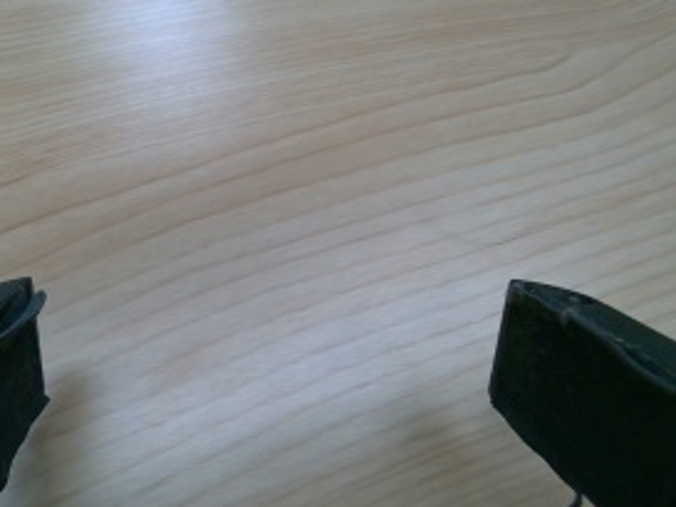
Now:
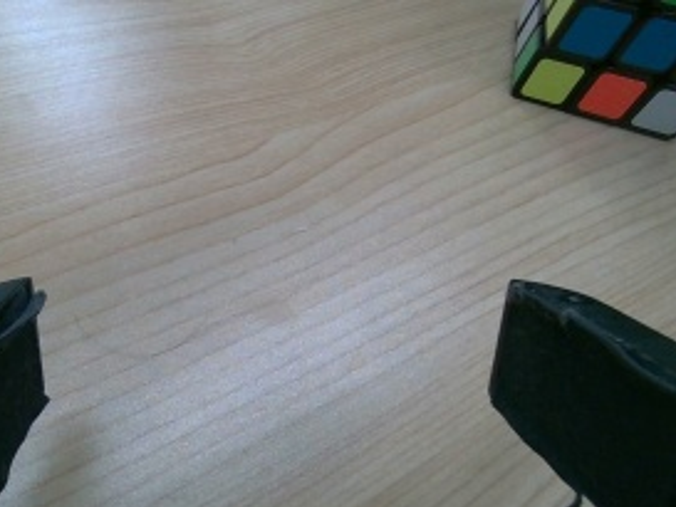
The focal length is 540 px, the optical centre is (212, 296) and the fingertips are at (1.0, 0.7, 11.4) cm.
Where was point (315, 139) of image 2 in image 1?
[623, 58]
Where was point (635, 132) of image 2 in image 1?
out of view
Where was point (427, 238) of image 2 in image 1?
out of view
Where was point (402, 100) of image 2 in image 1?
out of view
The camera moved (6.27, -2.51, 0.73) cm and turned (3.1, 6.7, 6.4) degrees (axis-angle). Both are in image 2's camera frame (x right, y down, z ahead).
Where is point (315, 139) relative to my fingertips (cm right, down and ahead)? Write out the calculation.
In image 1: (623, 58)
Lens distortion: small
With the camera's turn undone = (623, 58) rotated by (-3.1, -6.7, -6.4) degrees = (499, 71)
Shift in x = 499 - 315 = 184 px
Pixels from centre = 499 - 212 = 287 px
Depth = (focal length * move right - pixels from centre * move ahead) / shift = (540 * 6.27 - 287 * 0.73) / 184 = (3385.8 - 209.51) / 184 = 3176.29 / 184 = 17.3 cm
Right of the camera = (x - centre x) * depth / focal length = (315 - 212) * 17.3 / 540 = 3.3 cm
Down from the camera = (y - centre y) * depth / focal length = (139 - 296) * 17.3 / 540 = -5.0 cm
Offset = (right, down, depth) - fingertips = (3.3, -5.0, 17.3) - (1.0, 0.7, 11.4) = (2.3, -5.7, 5.9) cm
Between the fingers? no
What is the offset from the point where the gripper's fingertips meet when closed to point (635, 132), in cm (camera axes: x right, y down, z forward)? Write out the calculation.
In image 1: out of view, so can't triangulate
Depth by eye: about 18.5 cm
Right of the camera: about 14.7 cm
Down from the camera: about -5.7 cm
Offset = (right, down, depth) - fingertips = (14.7, -5.7, 18.5) - (1.0, 0.7, 11.4) = (13.7, -6.4, 7.1) cm
Between the fingers? no
